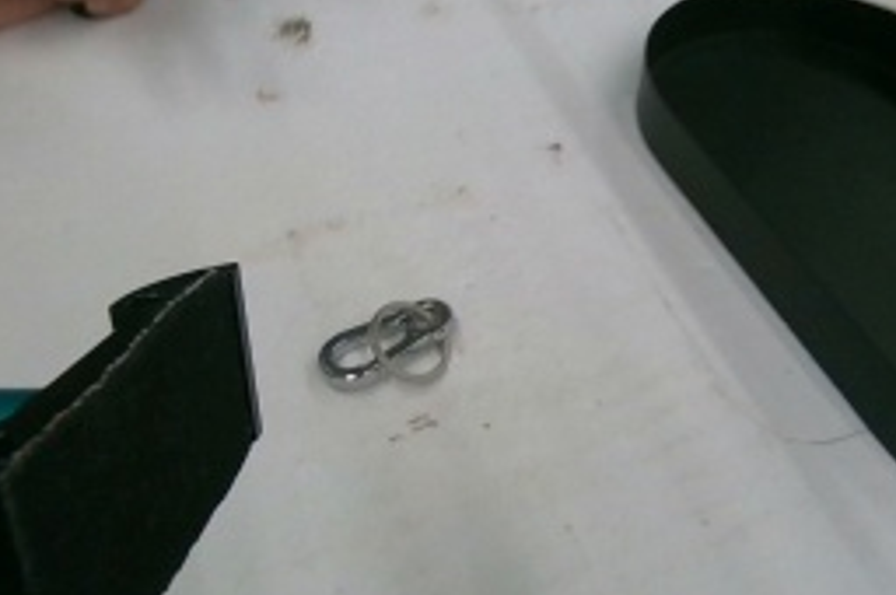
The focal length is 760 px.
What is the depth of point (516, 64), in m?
0.377
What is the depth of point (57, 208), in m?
0.300
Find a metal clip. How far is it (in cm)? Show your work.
Location: (404, 327)
Endpoints: (318, 352), (447, 338)
Apparent size = √((447 − 318)² + (352 − 338)²) = 130 px
Actual size ≈ 4.4 cm
Depth = focal length × actual size ÷ apparent size = 760 × 4.4 ÷ 130 = 25.7 cm
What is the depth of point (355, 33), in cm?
38.9
